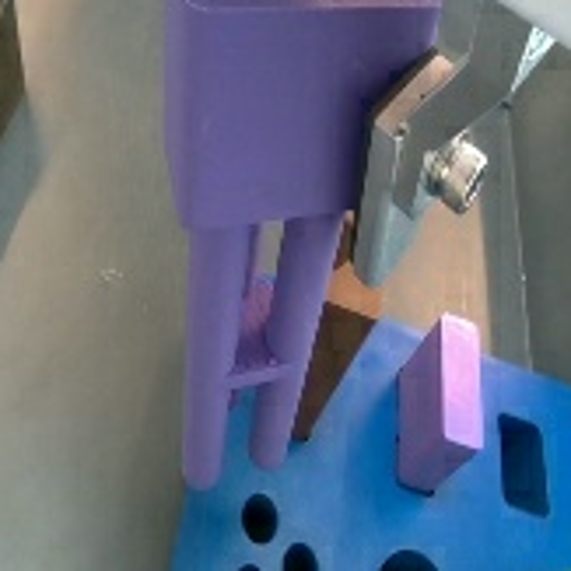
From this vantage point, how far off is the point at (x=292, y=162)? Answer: From where the picture was taken, the point at (x=292, y=162) is about 13.3 centimeters away.
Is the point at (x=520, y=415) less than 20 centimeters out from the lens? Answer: nope
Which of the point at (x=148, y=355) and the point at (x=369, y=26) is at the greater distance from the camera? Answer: Of the point at (x=148, y=355) and the point at (x=369, y=26), the one with the larger depth is the point at (x=148, y=355).
